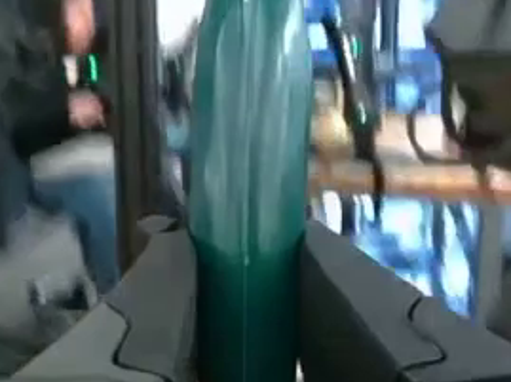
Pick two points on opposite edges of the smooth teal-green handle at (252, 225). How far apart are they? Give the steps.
True size ≈ 1.7 cm
Edge pixels: (191, 222), (303, 228)
Size in pixels = √((303 − 191)² + (228 − 222)²) = 112 px
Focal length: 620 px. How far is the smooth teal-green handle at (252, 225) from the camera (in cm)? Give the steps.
Depth = focal length × true size ÷ size in pixels = 620 × 1.7 ÷ 112 = 9.4 cm
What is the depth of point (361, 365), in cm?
6.9
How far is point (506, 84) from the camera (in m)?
0.281
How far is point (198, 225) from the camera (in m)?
0.095
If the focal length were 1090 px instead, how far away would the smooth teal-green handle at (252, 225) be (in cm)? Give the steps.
Depth = focal length × true size ÷ size in pixels = 1090 × 1.7 ÷ 112 = 16.5 cm
